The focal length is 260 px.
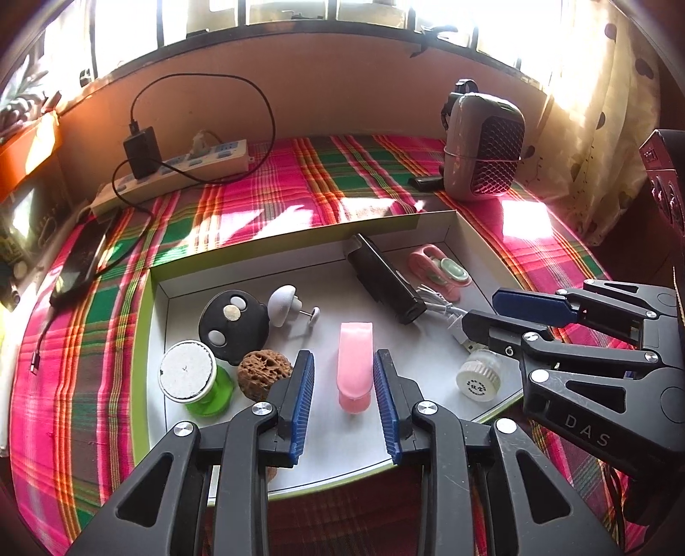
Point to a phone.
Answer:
(79,261)

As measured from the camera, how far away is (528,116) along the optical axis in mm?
414

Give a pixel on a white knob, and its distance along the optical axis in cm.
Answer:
[284, 303], 14.7 cm

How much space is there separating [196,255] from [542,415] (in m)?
0.200

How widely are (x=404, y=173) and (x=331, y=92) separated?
20.2cm

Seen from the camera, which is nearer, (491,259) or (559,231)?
(491,259)

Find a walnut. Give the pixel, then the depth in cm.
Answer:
(263,370), 11.9 cm

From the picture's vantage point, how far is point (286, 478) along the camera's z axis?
0.350 feet

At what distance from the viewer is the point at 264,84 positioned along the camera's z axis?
309mm

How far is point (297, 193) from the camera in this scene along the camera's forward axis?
0.877 ft

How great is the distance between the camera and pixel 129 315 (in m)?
0.159

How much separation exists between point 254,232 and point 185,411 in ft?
0.518

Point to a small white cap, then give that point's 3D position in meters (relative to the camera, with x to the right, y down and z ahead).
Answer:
[479, 378], at (0.073, 0.047, 0.122)

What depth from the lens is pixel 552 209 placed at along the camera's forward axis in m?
0.495

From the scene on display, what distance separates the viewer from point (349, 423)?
128 mm

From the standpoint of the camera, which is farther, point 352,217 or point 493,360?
point 352,217

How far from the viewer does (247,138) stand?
372 mm

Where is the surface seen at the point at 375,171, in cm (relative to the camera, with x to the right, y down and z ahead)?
(4.2, -15.5, 31.6)

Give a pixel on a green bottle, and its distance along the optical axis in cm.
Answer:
(192, 378), 10.5 cm

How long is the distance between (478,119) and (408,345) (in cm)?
22.8

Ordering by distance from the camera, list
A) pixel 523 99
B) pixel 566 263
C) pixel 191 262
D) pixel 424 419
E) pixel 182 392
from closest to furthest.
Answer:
pixel 424 419
pixel 182 392
pixel 191 262
pixel 566 263
pixel 523 99

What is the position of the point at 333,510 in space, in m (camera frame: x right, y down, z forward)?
(-0.005, 0.110, 0.099)

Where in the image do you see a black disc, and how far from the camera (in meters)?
(233, 324), 0.139 meters
